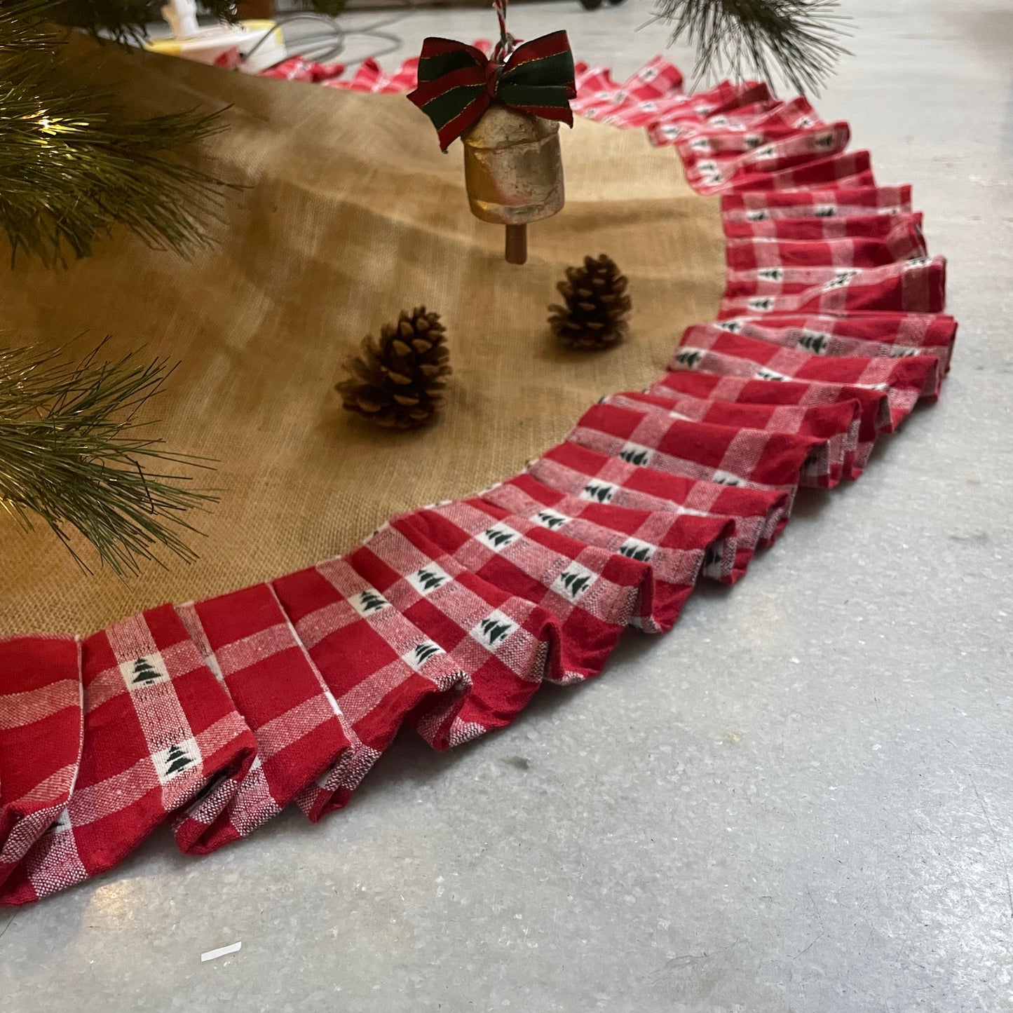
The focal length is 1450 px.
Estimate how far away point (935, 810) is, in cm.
55.0
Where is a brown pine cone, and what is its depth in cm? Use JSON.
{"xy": [399, 372], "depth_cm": 73.8}
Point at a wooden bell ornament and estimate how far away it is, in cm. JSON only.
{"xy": [512, 172], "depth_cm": 65.4}
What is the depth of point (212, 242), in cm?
81.9
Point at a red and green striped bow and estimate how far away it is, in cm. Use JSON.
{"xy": [493, 80], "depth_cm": 63.6}
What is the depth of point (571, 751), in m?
0.582
